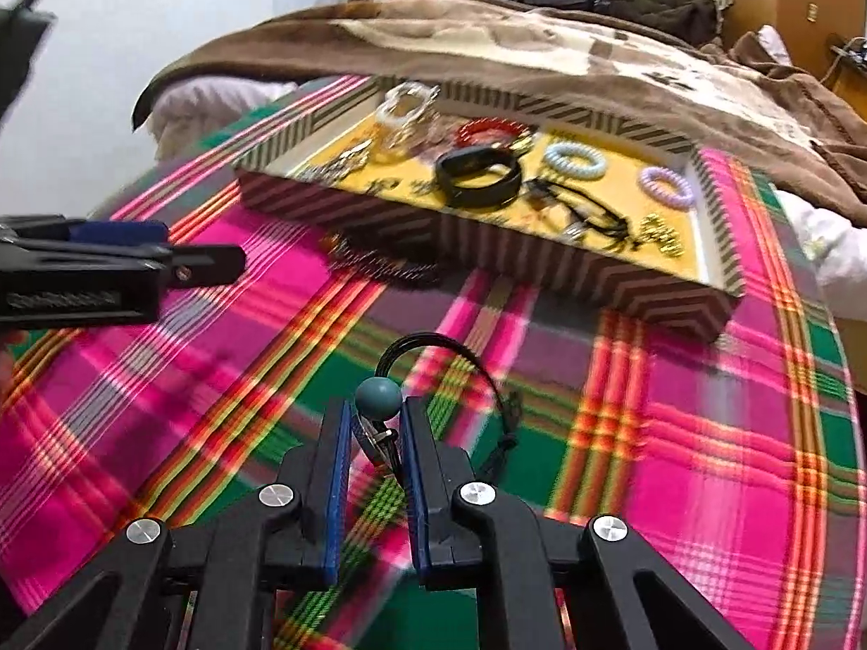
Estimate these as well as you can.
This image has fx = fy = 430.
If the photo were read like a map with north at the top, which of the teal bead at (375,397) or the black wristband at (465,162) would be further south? The teal bead.
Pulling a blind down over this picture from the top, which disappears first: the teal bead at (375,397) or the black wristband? The black wristband.
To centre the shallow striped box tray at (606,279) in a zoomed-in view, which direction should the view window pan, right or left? Right.
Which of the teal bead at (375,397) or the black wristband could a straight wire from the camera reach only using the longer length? The black wristband.
